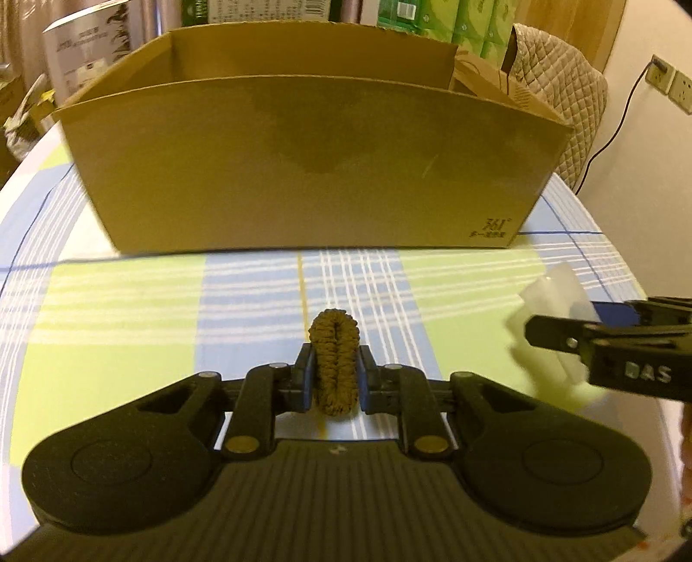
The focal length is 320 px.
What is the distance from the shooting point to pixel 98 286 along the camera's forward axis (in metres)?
0.195

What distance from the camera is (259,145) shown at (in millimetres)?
161

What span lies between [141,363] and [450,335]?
7.85 inches

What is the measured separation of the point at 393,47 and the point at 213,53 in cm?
19.7

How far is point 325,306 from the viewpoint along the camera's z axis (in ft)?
0.686

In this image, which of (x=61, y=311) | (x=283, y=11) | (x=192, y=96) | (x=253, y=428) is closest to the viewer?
(x=253, y=428)

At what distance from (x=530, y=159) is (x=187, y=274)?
0.832 ft

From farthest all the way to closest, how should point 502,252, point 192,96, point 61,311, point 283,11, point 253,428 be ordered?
point 283,11, point 502,252, point 61,311, point 192,96, point 253,428

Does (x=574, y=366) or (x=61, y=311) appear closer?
(x=574, y=366)

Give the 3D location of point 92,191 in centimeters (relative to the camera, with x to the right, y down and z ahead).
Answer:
(-16.2, -5.5, 16.3)

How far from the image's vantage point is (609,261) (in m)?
0.279

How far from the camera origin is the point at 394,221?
22.1 centimetres

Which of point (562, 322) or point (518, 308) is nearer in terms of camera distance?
point (562, 322)

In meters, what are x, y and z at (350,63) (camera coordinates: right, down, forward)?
(0.014, -0.235, 0.305)

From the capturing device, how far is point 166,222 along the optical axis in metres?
0.196

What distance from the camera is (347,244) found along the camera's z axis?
23.5 centimetres

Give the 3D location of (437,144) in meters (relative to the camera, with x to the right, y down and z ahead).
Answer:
(0.058, -0.076, 0.172)

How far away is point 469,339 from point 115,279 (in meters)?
0.259

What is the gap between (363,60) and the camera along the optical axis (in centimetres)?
30.2

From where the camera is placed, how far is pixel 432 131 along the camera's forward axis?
0.537ft

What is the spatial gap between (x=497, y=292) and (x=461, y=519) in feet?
0.727

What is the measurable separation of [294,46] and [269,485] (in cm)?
36.9

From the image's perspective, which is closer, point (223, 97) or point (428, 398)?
point (428, 398)
